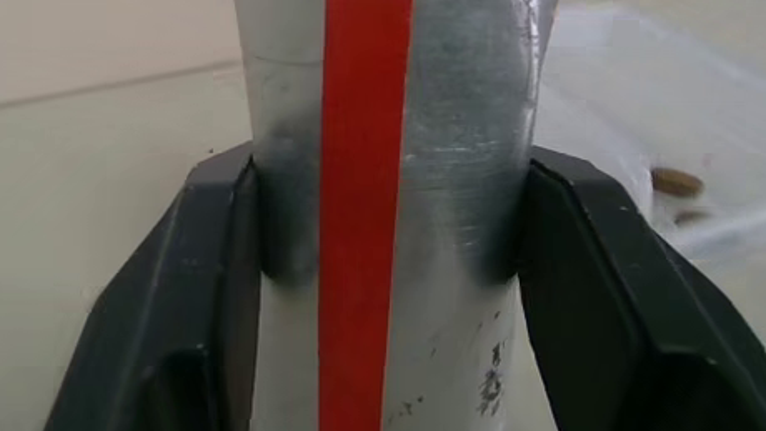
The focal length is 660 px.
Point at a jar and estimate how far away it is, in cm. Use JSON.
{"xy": [397, 59], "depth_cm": 7.2}
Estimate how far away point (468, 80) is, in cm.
7.4
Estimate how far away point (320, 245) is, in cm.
8.2
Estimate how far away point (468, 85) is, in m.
0.074
